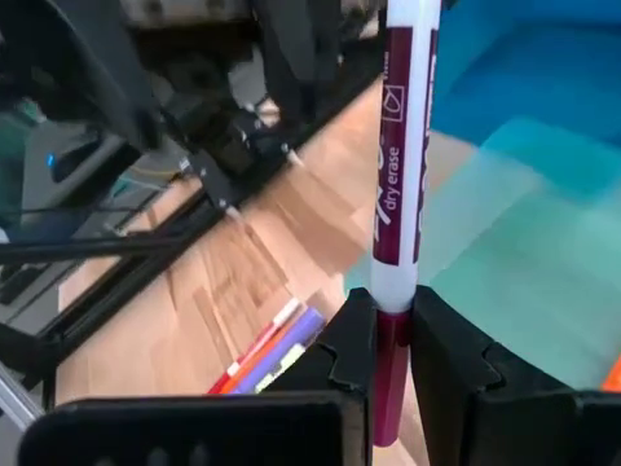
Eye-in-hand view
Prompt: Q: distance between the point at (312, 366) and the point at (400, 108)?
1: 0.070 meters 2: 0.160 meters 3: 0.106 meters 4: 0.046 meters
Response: 4

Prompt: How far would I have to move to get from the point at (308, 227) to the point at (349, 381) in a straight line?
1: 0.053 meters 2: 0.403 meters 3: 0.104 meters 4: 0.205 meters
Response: 2

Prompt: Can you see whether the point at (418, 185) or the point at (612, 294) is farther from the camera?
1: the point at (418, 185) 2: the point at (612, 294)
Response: 2

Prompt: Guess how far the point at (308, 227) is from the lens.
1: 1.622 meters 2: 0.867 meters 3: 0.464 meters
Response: 3

